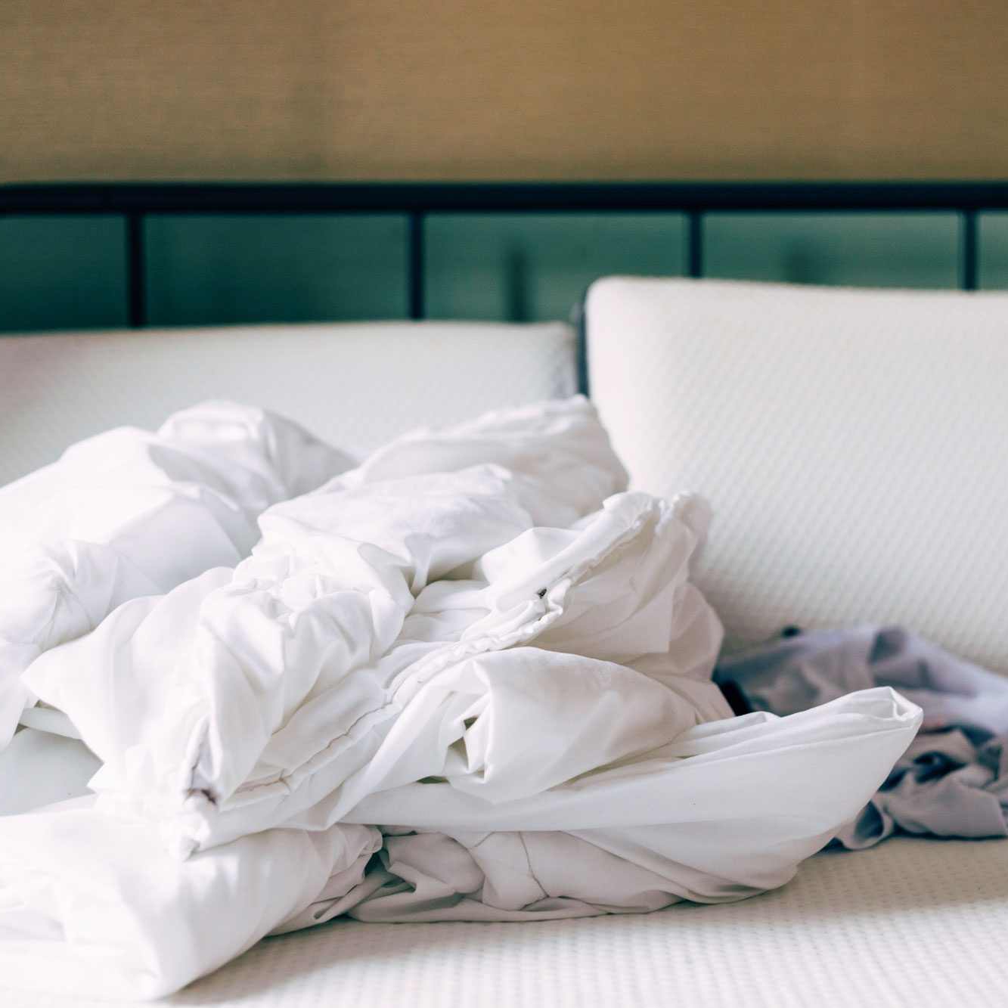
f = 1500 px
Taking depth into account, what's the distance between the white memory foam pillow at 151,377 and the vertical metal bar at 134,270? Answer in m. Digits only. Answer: 0.20
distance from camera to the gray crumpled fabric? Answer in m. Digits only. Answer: 1.09
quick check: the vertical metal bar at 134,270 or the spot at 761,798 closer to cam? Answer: spot at 761,798
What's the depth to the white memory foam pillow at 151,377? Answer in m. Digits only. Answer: 1.29
